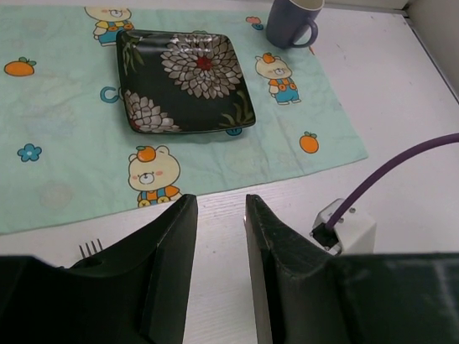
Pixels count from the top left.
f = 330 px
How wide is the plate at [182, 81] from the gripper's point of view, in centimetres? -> ~19.4 cm.
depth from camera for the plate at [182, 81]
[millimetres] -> ~519 mm.
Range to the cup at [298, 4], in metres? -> ~0.596 m.
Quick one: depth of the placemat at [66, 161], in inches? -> ~16.4 in.
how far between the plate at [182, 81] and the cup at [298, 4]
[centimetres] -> ~26.7 cm.
